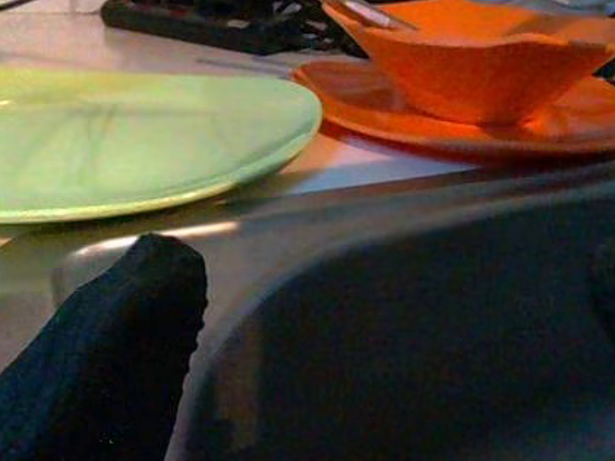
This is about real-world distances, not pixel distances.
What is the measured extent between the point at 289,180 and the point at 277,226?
4.6 centimetres

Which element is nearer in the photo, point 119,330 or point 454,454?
point 119,330

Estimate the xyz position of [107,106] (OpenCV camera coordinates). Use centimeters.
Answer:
(-11.9, -7.5, 36.3)

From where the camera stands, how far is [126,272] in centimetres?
8.4

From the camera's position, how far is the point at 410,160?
12.10 inches

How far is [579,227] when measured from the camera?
288 millimetres

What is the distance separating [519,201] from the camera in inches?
10.78

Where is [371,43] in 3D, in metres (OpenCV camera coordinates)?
(0.038, -0.110, 0.339)

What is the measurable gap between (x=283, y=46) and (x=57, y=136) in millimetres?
321

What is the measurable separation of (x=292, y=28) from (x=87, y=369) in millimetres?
565

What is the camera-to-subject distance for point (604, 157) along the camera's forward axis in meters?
0.31

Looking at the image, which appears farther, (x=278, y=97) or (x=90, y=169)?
(x=278, y=97)

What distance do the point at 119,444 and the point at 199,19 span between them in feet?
1.95

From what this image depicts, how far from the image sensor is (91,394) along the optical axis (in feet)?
0.22

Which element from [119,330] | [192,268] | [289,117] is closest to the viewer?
[119,330]

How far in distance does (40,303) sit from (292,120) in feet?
0.57

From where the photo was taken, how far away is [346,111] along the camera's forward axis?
367 mm

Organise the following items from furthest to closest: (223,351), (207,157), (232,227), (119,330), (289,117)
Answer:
1. (289,117)
2. (207,157)
3. (232,227)
4. (223,351)
5. (119,330)

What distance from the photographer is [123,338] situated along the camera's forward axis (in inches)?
2.90

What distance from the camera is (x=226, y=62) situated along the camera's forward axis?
54.4 cm

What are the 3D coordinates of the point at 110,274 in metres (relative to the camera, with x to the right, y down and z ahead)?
(-0.027, 0.006, 0.085)

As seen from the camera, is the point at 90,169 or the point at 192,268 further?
the point at 90,169

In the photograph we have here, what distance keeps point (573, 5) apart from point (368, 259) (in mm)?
422
